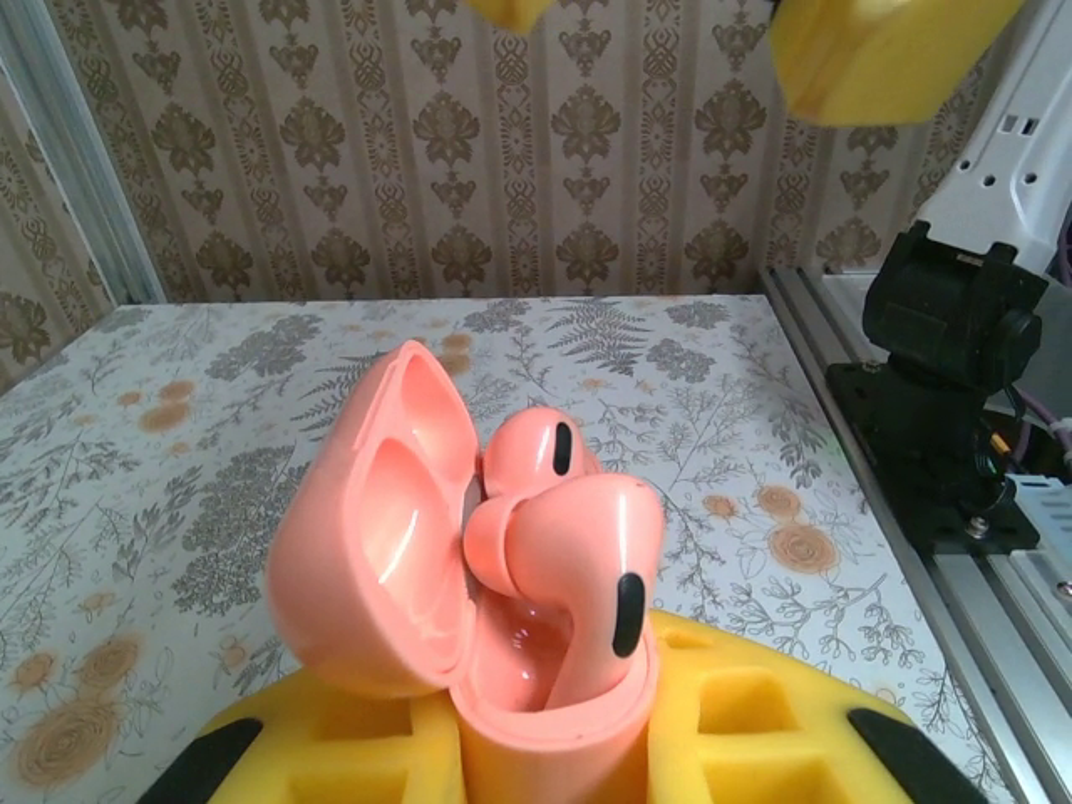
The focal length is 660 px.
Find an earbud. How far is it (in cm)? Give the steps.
Pixel: (575, 548)
Edges: (552, 488), (602, 691)
Size in pixels = sqrt((602 - 552)^2 + (691 - 488)^2) = 209 px
Physical size: about 2.0 cm
Distance = focal length * physical size / size in pixels = 660 * 2.0 / 209 = 6.3 cm
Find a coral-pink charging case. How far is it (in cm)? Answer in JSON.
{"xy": [374, 607], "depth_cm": 5.3}
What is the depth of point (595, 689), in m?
0.063
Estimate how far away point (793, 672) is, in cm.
6.9
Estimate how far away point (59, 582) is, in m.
0.395
